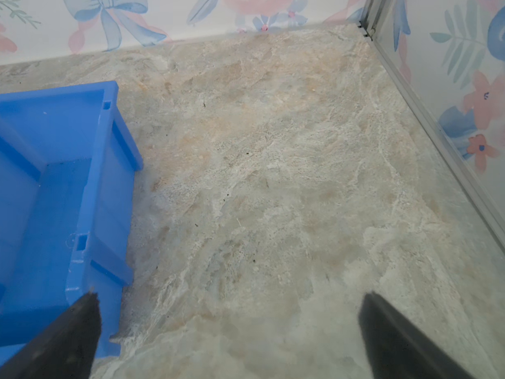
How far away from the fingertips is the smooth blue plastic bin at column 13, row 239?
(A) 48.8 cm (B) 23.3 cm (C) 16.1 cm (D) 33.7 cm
D
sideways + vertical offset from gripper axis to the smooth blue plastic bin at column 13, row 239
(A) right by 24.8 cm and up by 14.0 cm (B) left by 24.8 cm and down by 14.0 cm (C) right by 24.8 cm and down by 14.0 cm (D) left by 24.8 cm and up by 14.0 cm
B
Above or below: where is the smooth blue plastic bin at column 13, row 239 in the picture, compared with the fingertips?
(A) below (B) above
B
